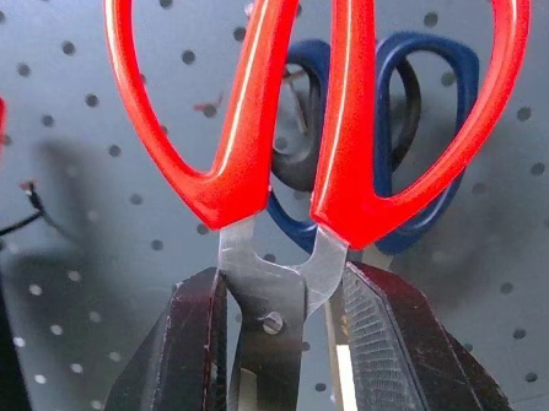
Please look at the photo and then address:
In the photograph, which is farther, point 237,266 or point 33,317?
point 33,317

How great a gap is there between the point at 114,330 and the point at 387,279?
199 millimetres

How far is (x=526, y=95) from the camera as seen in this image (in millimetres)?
207

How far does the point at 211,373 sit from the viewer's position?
0.067 metres

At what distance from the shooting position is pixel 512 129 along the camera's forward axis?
212 millimetres

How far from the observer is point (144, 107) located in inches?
3.86

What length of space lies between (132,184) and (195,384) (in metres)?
0.178

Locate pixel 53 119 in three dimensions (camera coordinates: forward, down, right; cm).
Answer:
(22.8, -4.2, -10.7)

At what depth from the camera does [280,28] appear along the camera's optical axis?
94 millimetres

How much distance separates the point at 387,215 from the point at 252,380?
0.147ft

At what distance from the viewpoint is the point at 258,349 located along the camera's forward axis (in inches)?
3.93

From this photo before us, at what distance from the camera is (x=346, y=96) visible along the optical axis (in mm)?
95

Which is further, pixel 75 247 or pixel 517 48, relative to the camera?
pixel 75 247

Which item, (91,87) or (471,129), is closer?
(471,129)

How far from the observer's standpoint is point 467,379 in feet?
0.220

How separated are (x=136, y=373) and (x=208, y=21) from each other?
0.177m

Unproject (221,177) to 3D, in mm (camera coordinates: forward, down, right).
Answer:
(97, -6, -11)

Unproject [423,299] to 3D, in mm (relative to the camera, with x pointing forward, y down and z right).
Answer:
(82, 16, 25)

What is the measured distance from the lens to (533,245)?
22.5 centimetres

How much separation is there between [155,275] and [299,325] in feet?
0.502

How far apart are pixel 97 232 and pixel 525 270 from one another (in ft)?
0.674

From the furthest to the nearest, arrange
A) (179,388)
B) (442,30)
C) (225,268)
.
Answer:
(442,30) > (225,268) > (179,388)

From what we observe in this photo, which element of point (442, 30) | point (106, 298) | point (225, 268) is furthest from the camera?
point (106, 298)
